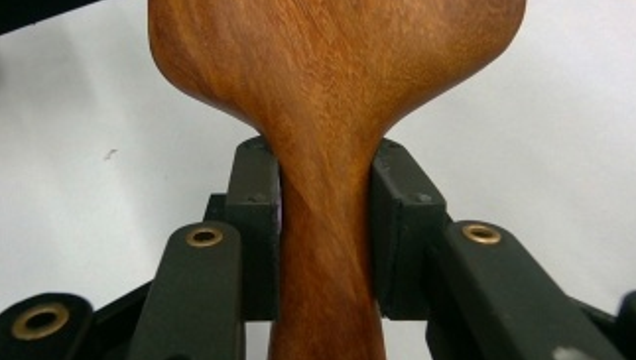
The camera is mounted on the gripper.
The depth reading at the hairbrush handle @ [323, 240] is eight centimetres.
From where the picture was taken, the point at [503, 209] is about twenty-one centimetres away.
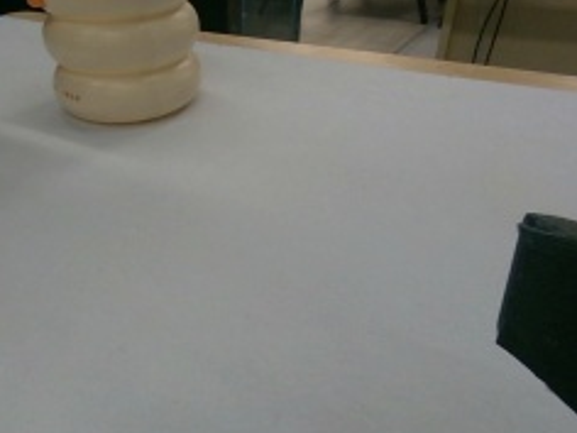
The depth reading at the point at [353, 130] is thirty-four centimetres.
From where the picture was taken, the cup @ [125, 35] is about thirty-one centimetres away.
